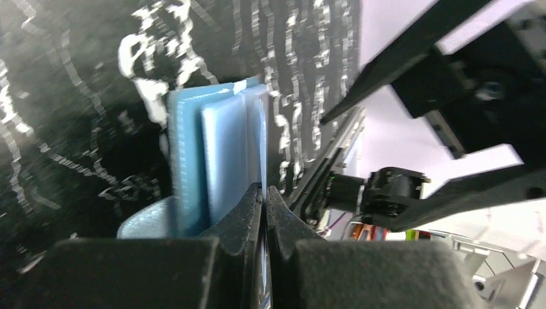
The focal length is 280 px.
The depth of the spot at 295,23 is 12 inches.
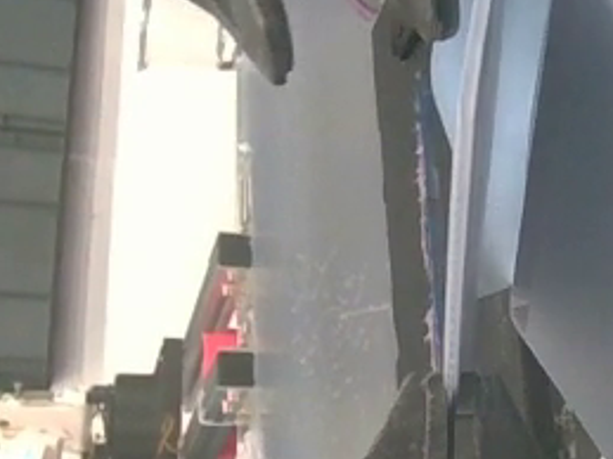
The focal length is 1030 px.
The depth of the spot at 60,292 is 96 inches.
